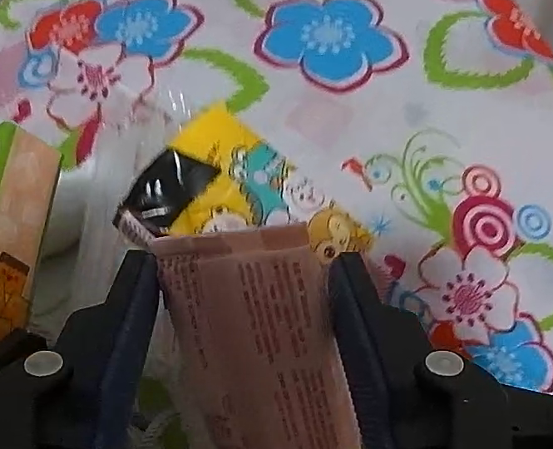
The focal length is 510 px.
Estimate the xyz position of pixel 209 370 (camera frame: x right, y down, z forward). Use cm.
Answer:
(-1.6, 3.6, 12.3)

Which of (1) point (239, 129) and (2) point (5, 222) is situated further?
(1) point (239, 129)

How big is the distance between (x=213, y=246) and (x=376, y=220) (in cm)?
9.7

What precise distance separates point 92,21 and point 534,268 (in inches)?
11.07

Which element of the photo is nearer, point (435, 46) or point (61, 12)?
point (435, 46)

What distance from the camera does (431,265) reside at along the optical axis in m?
0.186

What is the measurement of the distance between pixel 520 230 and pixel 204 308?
13.5cm

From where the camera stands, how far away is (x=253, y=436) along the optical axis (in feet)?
0.416

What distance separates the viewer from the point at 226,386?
12.4 centimetres

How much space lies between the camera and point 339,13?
27.1cm

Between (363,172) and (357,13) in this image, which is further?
(357,13)

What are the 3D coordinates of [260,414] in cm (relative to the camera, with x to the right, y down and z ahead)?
(-0.3, 4.9, 12.6)

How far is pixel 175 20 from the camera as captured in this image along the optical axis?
279mm

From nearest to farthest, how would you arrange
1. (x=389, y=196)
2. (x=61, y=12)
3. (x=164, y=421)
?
1. (x=164, y=421)
2. (x=389, y=196)
3. (x=61, y=12)

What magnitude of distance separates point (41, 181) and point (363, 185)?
12.6cm

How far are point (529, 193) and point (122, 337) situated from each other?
176 mm

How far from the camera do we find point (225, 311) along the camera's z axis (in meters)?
0.119

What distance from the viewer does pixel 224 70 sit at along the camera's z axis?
0.825 ft

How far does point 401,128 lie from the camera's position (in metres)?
0.222

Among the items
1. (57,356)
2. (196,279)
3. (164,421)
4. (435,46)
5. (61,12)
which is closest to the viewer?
(57,356)

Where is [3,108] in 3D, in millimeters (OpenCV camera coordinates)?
(-152, -60, 251)

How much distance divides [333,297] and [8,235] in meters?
0.084

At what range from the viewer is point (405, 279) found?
0.607ft
